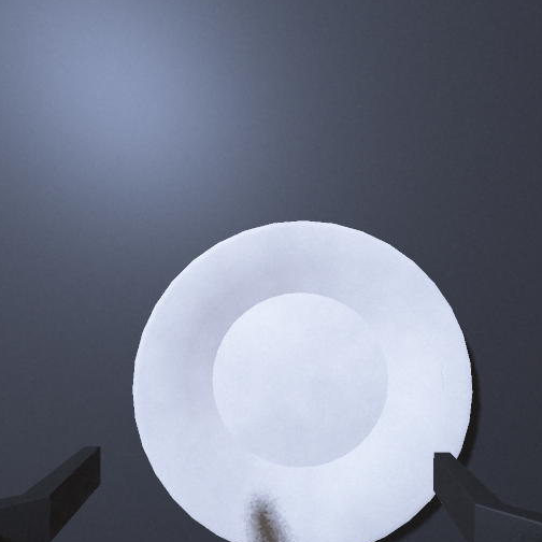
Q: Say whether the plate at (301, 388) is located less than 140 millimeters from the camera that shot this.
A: No
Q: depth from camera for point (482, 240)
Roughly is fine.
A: 204 millimeters, roughly.
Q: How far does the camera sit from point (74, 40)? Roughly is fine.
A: About 206 millimeters.
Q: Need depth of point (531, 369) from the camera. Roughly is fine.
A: It's roughly 205 millimeters from the lens.
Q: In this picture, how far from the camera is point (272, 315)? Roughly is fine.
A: That's 203 millimeters.
